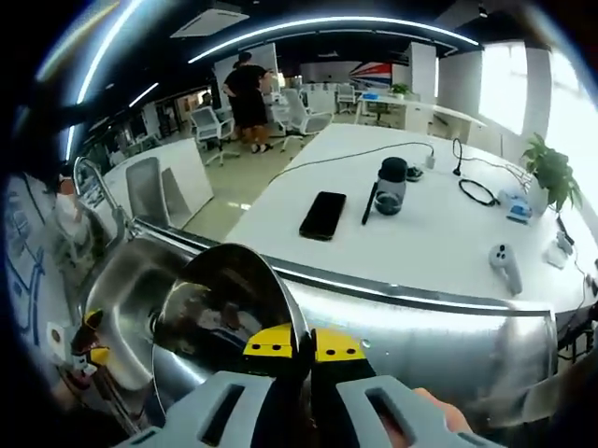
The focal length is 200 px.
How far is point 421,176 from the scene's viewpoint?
0.585 meters

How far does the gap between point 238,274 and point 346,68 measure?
17.794 feet

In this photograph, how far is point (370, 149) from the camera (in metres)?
0.755

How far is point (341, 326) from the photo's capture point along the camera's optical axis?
23.8 centimetres

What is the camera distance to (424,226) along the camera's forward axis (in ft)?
1.366

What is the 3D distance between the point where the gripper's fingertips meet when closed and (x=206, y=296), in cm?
13.4

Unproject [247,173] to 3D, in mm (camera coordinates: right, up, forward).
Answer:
(-777, 730, 2385)

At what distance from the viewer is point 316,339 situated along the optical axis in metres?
0.093

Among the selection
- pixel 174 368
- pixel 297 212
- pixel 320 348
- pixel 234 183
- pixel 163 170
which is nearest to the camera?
pixel 320 348

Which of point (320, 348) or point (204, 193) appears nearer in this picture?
point (320, 348)

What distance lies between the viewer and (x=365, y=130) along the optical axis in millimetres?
984

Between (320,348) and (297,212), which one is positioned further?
(297,212)

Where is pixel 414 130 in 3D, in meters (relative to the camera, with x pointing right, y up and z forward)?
(1.775, 1.663, 2.644)

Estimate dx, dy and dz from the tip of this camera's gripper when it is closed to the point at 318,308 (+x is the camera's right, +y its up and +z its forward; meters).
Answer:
(0.003, -0.055, 0.135)

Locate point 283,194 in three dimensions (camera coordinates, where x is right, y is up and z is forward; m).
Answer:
(-0.068, 0.100, 0.552)

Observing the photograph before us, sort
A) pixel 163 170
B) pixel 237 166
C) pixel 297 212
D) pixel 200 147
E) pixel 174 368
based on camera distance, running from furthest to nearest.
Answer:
pixel 200 147 → pixel 237 166 → pixel 163 170 → pixel 297 212 → pixel 174 368

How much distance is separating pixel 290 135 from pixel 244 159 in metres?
0.850

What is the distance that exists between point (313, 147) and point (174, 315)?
808mm

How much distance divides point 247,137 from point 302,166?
270.1 centimetres

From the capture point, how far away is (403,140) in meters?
0.858

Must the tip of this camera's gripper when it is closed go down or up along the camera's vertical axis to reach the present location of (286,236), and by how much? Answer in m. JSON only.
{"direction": "up", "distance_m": 0.041}

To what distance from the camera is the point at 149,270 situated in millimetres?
463

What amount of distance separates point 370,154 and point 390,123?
3646 mm

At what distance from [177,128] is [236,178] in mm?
3894

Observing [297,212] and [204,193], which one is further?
[204,193]

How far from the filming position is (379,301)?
25.6cm

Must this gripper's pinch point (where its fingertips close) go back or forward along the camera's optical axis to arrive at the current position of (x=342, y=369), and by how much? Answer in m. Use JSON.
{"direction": "back", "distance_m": 0.062}
